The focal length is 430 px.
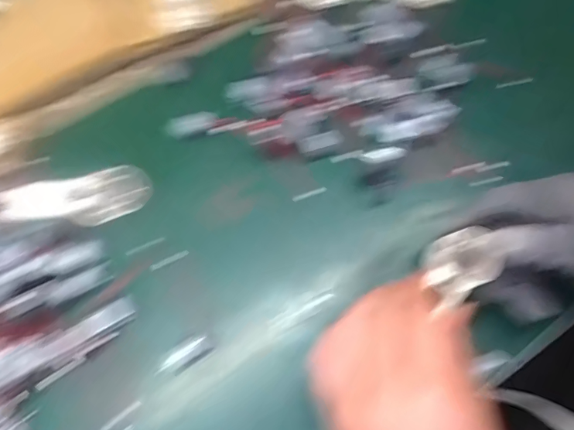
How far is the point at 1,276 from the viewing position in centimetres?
32.0

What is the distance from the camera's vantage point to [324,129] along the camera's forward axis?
0.385m

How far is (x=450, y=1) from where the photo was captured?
44.8cm

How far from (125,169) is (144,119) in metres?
0.085

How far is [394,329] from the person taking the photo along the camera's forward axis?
0.819 feet

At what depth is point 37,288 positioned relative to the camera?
0.331 m

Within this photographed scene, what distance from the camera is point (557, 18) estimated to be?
0.731 m

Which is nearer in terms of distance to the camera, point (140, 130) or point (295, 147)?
point (295, 147)

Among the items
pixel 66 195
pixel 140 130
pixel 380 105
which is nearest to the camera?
pixel 66 195

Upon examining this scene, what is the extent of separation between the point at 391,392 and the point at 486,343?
0.150 m

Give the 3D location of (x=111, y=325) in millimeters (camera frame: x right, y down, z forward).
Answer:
(-134, 85, 331)

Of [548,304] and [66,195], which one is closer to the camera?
[548,304]

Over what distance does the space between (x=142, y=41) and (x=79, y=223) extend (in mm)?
182

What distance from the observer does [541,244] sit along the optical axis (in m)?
0.288

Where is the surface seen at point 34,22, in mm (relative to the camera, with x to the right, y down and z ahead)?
(-238, -181, 409)

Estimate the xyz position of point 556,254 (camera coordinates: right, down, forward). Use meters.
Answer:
(0.175, 0.025, 0.282)

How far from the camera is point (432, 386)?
224 millimetres

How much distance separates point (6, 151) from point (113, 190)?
10.7 centimetres

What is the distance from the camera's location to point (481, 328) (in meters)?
0.335

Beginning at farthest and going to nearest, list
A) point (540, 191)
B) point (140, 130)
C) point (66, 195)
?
1. point (140, 130)
2. point (66, 195)
3. point (540, 191)

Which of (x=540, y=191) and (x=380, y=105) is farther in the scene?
(x=380, y=105)

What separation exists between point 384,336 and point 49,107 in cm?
36.3

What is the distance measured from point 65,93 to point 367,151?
0.948ft
